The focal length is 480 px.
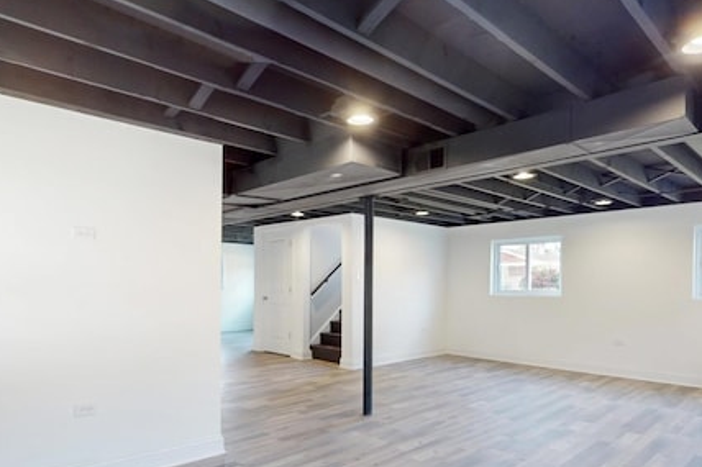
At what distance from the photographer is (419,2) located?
2.33 metres

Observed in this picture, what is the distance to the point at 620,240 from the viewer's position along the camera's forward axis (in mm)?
6922

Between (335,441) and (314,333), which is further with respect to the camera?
(314,333)

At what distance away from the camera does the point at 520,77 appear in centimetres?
308

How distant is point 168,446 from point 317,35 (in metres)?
2.98

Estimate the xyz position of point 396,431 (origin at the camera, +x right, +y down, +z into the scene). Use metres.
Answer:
(0.41, 1.80, 4.18)

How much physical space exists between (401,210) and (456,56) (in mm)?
4771

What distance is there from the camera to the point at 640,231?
675 cm

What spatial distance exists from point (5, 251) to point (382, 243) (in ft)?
18.2

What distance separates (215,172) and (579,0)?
107 inches

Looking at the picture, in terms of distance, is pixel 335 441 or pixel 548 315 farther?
pixel 548 315

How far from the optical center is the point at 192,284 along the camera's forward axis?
3.69m

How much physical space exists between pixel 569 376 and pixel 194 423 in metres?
5.43

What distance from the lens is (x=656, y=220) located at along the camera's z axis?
6610 mm

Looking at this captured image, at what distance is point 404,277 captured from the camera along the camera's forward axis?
8.10 m

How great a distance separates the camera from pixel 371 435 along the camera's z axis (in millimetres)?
4078

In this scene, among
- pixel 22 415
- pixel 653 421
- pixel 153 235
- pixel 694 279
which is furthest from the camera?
pixel 694 279

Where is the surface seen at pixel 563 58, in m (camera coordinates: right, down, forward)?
(1.13, -0.92, 2.62)

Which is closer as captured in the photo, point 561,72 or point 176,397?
point 561,72

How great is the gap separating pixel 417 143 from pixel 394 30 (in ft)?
5.43

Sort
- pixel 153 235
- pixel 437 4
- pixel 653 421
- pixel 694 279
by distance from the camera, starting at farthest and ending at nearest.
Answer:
1. pixel 694 279
2. pixel 653 421
3. pixel 153 235
4. pixel 437 4

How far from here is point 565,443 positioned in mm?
3912

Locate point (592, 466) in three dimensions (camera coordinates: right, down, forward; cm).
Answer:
(181, 175, 341)
